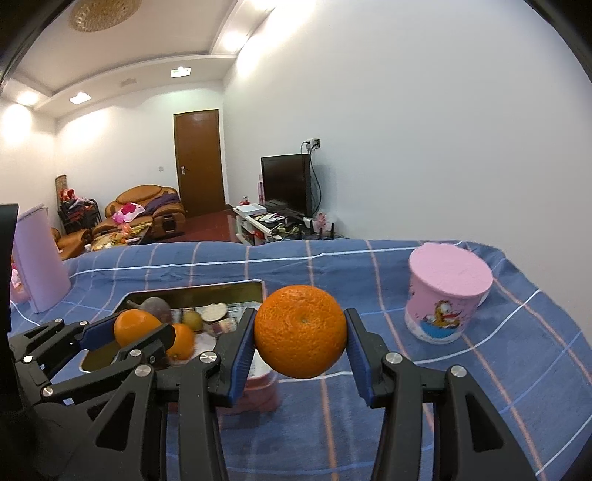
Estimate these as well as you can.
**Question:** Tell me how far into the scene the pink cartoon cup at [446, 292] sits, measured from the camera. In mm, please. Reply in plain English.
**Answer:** From the lens, the pink cartoon cup at [446, 292] is about 177 mm away.

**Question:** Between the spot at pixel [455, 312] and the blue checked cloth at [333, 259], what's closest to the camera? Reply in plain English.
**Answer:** In the comparison between the spot at pixel [455, 312] and the blue checked cloth at [333, 259], the closer to the camera is the spot at pixel [455, 312].

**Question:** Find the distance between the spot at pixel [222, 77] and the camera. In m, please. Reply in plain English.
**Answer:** The z-distance from the camera to the spot at pixel [222, 77] is 3.24 m.

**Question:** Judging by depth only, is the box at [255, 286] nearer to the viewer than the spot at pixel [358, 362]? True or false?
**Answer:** False

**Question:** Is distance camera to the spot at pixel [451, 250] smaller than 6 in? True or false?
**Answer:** False

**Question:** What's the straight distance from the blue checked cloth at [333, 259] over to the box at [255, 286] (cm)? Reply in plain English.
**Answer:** Straight-line distance, the blue checked cloth at [333, 259] to the box at [255, 286]: 11 cm.

